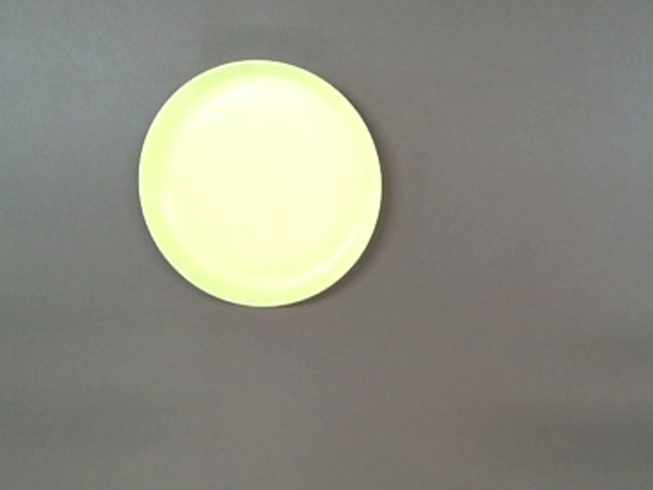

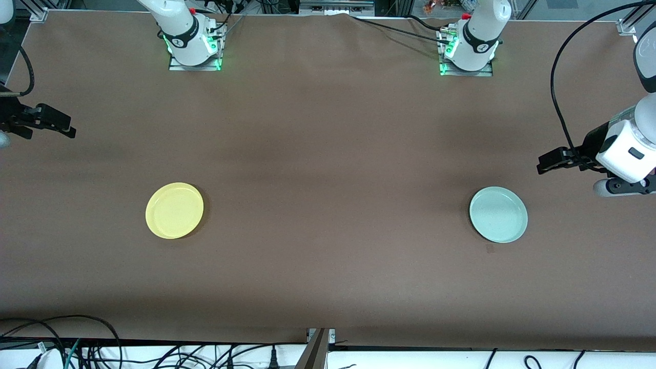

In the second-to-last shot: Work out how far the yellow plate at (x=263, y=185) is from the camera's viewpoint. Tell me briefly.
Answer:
From where the picture was taken, the yellow plate at (x=263, y=185) is about 21.2 inches away.
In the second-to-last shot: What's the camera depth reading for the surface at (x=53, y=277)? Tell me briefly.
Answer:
From where the picture was taken, the surface at (x=53, y=277) is about 22.5 inches away.
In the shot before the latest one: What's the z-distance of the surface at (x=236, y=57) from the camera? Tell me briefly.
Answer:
The surface at (x=236, y=57) has a depth from the camera of 21.1 inches.
